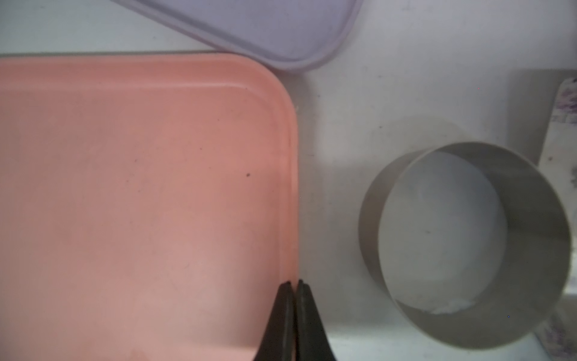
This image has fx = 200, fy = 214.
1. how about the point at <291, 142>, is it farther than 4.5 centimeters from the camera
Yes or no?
Yes
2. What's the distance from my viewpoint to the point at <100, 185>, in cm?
10.5 centimeters
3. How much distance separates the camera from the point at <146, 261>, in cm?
10.4 centimeters
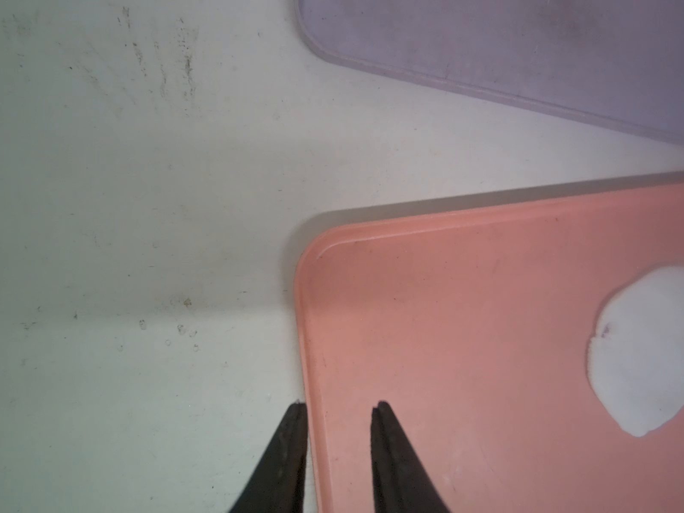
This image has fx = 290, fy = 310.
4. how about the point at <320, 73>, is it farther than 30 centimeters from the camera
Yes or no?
No
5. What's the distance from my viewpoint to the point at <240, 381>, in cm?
17.9 centimeters
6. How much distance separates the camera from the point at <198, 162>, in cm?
18.6 centimeters
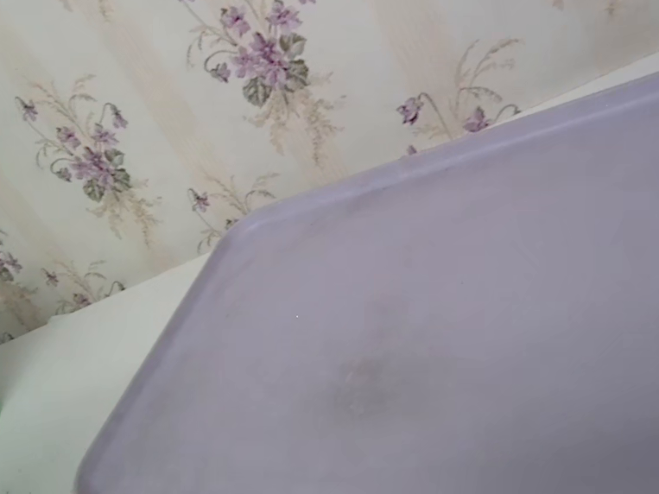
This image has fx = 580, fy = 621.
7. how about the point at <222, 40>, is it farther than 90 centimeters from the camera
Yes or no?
No
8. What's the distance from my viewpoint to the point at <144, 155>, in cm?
54.6 centimeters
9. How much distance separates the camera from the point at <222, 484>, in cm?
30.0 centimeters
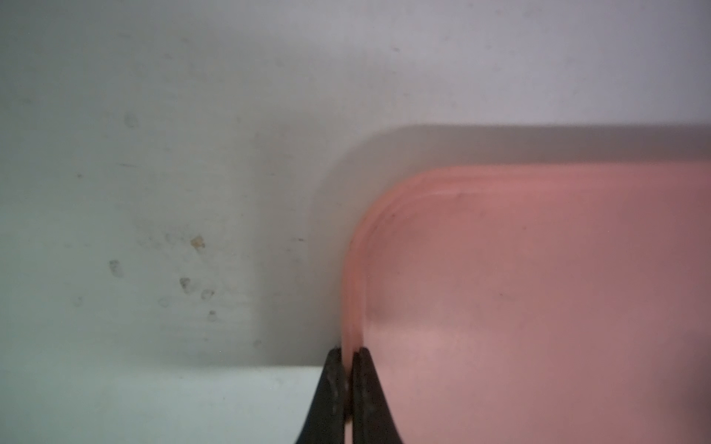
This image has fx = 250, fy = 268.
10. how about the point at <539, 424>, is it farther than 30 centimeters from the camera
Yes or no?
No
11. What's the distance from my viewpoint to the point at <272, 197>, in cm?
7.9 centimeters
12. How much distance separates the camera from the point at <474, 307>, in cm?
9.4 centimeters
